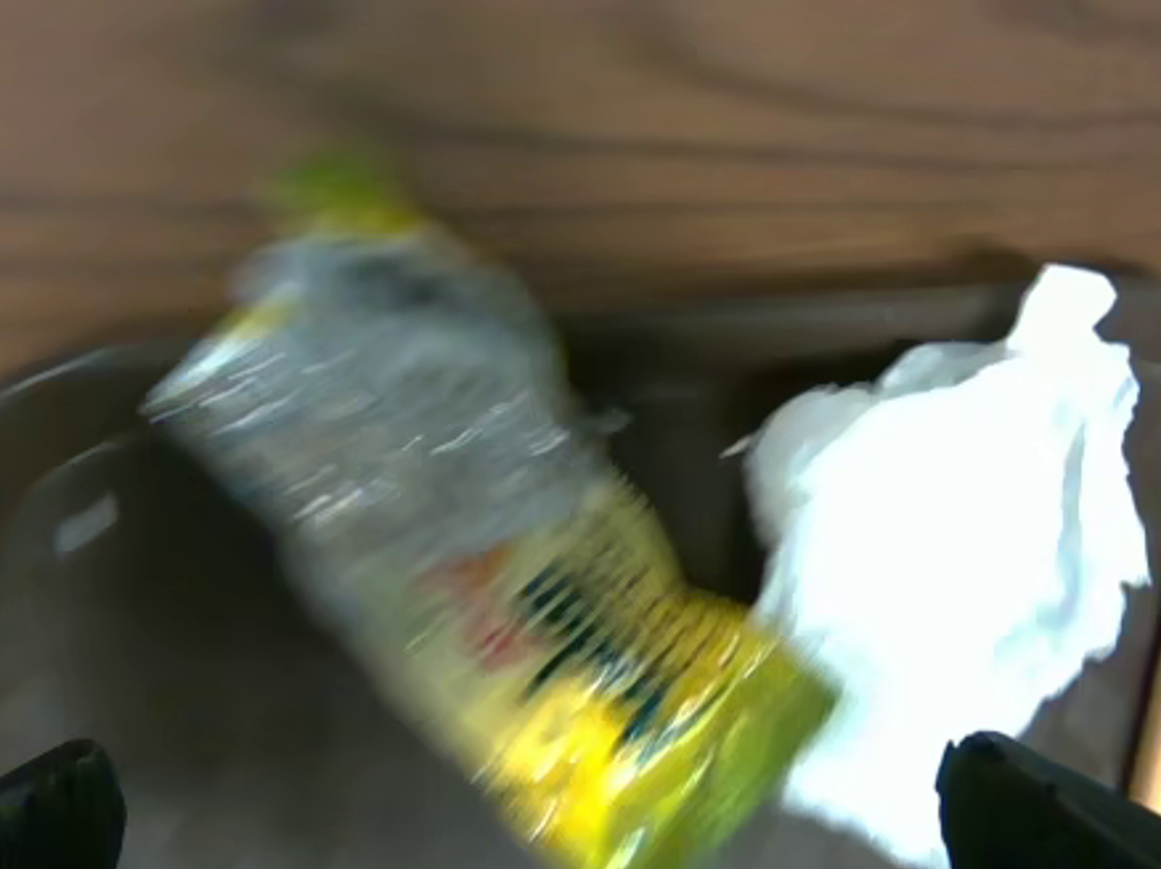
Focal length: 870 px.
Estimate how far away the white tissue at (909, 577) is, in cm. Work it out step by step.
Physical span ≈ 7.3 cm
Edges: (765, 586), (1146, 563)
Span in the image = √((1146 − 765)² + (586 − 563)²) = 382 px
Depth = focal length × physical span / span in the image = 870 × 7.3 / 382 = 16.6 cm
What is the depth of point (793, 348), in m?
0.181
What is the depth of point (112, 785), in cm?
9.6
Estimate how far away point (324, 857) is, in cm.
15.1
